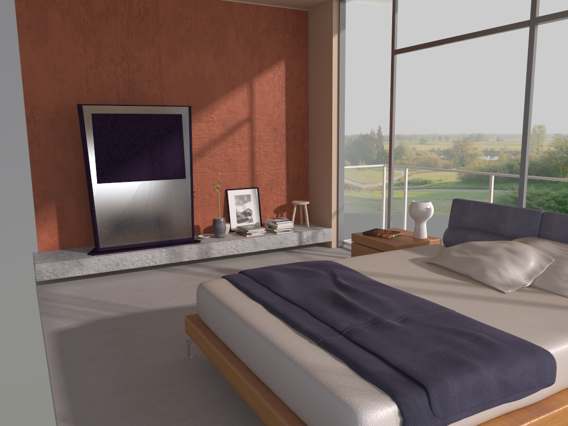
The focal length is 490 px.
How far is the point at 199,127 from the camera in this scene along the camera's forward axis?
20.0 ft

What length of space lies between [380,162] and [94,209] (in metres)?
19.0

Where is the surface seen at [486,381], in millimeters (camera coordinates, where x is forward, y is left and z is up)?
(1976, -814, -678)

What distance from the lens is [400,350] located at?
2.15 meters

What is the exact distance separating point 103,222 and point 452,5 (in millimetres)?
20520

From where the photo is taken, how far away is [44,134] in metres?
5.29

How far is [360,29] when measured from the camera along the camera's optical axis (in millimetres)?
22088

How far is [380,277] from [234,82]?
3.81m

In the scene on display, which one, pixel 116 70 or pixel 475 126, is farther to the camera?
pixel 475 126

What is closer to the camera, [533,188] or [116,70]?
[116,70]

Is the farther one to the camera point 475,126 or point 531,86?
point 475,126

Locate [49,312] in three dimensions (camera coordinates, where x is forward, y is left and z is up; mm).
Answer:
(4348, 2071, -875)

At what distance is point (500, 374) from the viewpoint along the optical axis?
2011mm

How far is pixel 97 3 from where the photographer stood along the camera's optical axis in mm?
5362

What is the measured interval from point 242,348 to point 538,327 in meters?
1.50

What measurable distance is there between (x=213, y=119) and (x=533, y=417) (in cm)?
493

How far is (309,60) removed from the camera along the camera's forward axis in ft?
21.9

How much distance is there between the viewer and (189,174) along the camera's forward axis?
18.6 feet

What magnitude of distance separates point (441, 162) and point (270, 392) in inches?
845

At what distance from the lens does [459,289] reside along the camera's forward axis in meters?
3.06

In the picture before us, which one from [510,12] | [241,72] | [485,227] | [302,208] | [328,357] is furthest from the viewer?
[510,12]

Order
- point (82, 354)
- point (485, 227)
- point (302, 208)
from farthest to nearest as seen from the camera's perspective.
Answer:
1. point (302, 208)
2. point (485, 227)
3. point (82, 354)

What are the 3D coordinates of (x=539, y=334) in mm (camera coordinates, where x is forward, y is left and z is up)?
(2374, -1235, -588)
